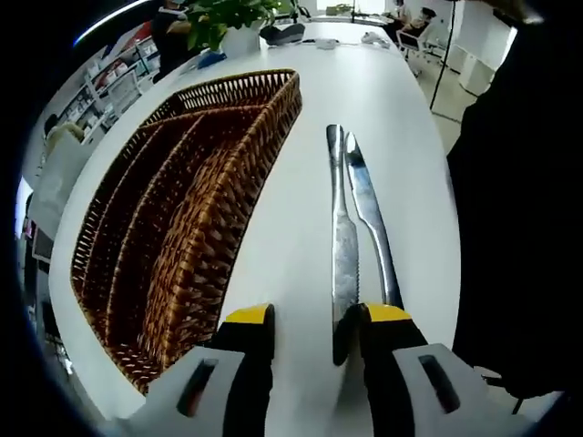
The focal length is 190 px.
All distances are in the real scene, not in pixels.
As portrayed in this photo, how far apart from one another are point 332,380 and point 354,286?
0.07 metres

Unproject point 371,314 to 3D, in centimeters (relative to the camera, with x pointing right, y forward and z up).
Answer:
(3.3, 9.1, -4.8)

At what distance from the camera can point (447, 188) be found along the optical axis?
15.6 cm

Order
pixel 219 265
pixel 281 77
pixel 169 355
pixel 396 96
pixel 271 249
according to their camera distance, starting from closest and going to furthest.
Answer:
pixel 169 355
pixel 219 265
pixel 271 249
pixel 281 77
pixel 396 96

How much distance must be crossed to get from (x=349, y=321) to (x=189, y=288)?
4.09 inches

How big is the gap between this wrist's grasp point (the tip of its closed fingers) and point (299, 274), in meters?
0.02

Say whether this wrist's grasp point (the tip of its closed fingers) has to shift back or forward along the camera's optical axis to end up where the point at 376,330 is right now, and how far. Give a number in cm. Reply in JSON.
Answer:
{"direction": "back", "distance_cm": 4.6}

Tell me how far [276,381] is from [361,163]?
196mm

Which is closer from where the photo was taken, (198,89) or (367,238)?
(367,238)

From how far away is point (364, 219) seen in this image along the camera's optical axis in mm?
147

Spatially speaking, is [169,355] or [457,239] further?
[457,239]

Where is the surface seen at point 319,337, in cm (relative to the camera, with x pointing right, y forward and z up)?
(0.6, 11.3, -7.6)

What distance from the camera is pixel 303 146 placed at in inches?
7.36

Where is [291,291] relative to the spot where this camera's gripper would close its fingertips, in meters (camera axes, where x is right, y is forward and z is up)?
(-0.010, 0.004, 0.004)

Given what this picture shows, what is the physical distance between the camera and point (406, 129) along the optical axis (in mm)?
194

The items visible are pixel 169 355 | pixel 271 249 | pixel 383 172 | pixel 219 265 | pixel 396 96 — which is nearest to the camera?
pixel 169 355

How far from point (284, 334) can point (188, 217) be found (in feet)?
0.44

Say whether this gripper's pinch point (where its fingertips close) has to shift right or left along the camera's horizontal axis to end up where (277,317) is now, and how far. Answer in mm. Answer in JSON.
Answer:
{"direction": "left", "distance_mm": 20}

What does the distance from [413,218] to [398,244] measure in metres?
0.03

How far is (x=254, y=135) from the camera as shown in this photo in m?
0.13

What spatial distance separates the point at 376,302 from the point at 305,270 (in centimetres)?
5.6

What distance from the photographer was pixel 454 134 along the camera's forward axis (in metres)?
1.22

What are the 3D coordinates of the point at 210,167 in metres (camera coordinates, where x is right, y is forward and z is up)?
(-0.105, 0.179, 0.061)

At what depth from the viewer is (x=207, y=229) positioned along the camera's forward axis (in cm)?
10.5

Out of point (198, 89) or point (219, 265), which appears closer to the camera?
point (219, 265)

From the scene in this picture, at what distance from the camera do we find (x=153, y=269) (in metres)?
0.14

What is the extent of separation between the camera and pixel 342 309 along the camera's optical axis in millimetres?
120
